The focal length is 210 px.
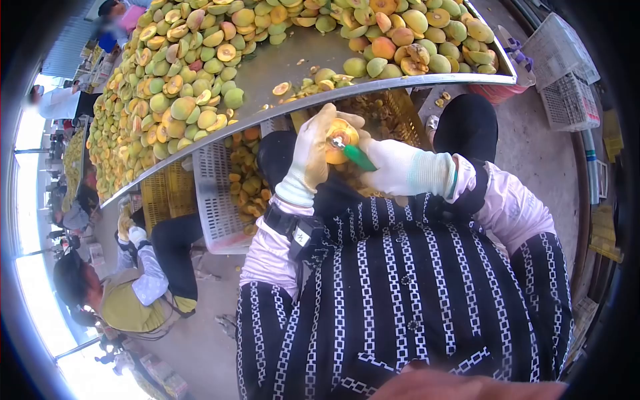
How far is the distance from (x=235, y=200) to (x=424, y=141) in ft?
2.605

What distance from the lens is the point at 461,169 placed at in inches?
7.26

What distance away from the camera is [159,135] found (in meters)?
0.480

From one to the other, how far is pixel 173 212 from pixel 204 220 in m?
0.274

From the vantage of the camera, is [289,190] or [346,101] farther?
[346,101]

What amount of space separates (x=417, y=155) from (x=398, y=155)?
0.078 feet

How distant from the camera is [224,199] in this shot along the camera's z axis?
85.5 cm

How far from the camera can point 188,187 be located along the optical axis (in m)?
0.974

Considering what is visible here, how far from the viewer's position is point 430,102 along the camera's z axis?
0.721 m

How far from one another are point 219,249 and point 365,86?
726 mm

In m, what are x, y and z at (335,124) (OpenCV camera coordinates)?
(0.024, -0.102, 0.262)

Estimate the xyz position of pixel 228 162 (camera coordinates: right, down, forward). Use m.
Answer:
(-0.424, -0.182, 0.902)

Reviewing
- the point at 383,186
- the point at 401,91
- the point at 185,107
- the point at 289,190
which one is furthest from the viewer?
the point at 401,91

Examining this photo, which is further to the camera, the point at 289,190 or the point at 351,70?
the point at 351,70

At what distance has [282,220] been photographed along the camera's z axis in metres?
0.282

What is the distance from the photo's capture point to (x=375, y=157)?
0.785 feet

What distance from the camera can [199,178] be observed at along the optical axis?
0.709 metres

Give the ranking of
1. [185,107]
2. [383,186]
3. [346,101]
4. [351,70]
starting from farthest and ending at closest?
1. [346,101]
2. [185,107]
3. [351,70]
4. [383,186]

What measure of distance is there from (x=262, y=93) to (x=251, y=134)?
0.387m

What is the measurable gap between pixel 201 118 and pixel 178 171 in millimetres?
614

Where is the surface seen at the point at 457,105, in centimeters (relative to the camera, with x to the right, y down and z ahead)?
(30.0, -20.3, 32.5)

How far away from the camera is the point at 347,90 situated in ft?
1.208
